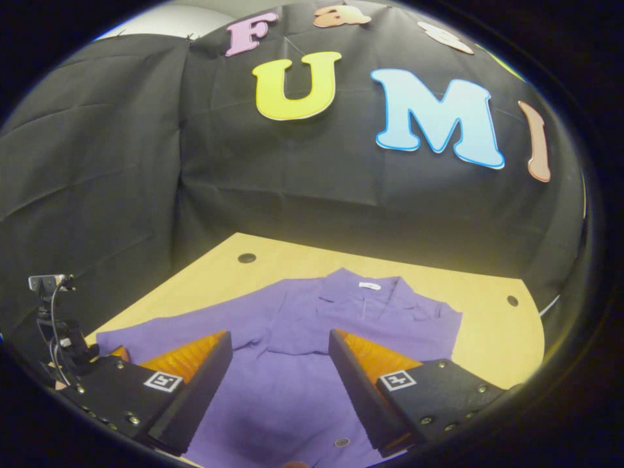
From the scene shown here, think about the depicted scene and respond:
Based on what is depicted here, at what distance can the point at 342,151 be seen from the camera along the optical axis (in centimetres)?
54.2

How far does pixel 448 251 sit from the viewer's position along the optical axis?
0.536 meters

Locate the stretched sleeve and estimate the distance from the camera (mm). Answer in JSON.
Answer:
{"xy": [158, 335], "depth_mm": 265}

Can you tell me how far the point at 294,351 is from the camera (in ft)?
0.979

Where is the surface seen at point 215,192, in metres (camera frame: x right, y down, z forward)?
(-0.365, -0.183, 0.724)

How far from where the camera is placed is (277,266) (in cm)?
55.6

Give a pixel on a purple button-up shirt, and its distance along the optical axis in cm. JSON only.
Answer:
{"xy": [314, 325], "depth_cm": 35.6}

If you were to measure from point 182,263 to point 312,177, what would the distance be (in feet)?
2.565

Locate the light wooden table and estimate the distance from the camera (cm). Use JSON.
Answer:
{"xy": [204, 279], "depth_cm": 46.8}

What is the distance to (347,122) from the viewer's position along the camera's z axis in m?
0.506

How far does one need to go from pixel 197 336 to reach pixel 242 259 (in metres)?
0.317

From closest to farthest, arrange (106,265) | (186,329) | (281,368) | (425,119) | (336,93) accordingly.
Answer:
(281,368) → (186,329) → (425,119) → (336,93) → (106,265)

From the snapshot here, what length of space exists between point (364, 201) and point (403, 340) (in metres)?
0.417

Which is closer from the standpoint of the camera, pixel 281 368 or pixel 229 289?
pixel 281 368

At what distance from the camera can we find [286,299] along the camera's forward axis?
0.422 meters

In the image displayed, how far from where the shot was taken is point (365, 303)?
1.372 ft

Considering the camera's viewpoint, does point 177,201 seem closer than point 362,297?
No

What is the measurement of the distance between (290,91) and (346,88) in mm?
182

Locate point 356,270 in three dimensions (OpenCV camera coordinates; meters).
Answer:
(0.124, 0.111, 0.558)

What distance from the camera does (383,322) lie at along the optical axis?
13.81 inches
